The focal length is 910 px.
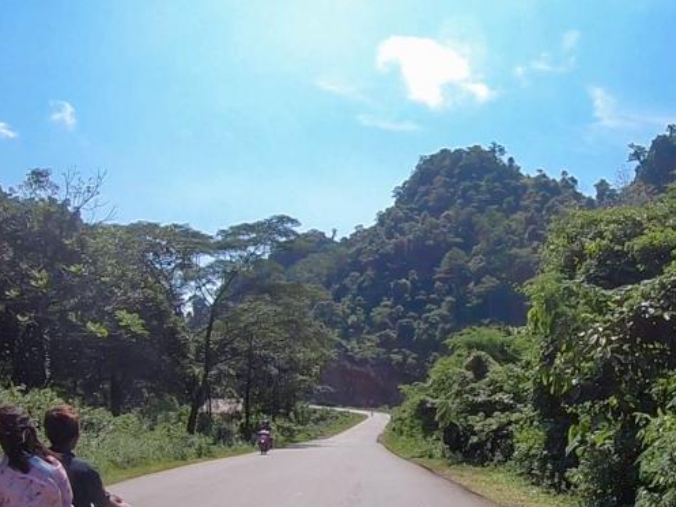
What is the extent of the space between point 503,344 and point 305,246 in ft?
86.4

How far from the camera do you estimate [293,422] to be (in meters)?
71.6

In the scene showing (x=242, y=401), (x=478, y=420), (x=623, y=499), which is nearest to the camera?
(x=623, y=499)

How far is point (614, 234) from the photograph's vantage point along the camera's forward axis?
19859 millimetres

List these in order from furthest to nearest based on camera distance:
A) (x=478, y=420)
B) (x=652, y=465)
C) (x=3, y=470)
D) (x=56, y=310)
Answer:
(x=56, y=310) > (x=478, y=420) > (x=652, y=465) > (x=3, y=470)

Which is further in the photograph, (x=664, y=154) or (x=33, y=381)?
(x=664, y=154)

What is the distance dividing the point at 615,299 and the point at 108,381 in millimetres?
40381

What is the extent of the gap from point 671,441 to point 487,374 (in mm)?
24958

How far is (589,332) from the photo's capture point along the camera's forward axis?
12.9 m

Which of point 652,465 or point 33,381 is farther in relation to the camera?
point 33,381

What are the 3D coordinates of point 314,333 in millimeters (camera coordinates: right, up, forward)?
(-1331, -5340, 61353)

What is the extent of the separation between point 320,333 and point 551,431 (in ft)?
143

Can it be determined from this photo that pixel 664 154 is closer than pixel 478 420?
No

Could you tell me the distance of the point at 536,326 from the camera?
15.3 meters

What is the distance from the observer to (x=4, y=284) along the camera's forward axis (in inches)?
1641

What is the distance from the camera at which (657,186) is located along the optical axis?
2135 inches

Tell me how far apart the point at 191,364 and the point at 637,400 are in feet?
146

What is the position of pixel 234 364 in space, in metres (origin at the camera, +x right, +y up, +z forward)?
(-6.32, -7.21, 60.36)

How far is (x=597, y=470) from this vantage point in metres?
12.9

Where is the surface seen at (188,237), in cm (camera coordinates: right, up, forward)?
(-814, 81, 5482)

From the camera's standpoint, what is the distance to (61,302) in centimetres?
4417

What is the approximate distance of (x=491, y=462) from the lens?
98.9 feet

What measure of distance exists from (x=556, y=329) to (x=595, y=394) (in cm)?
135
